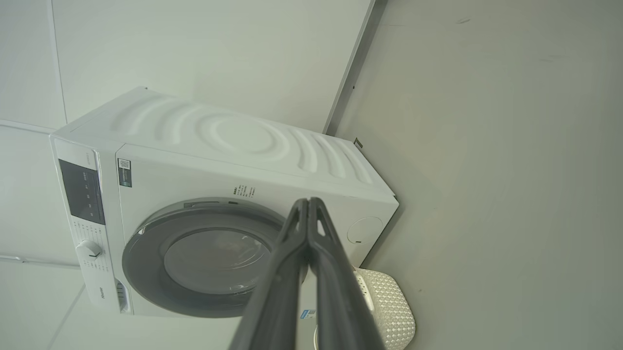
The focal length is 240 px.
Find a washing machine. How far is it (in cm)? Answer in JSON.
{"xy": [187, 174], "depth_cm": 50.6}
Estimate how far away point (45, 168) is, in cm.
105.1
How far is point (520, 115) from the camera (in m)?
0.444
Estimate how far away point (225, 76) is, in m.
1.024
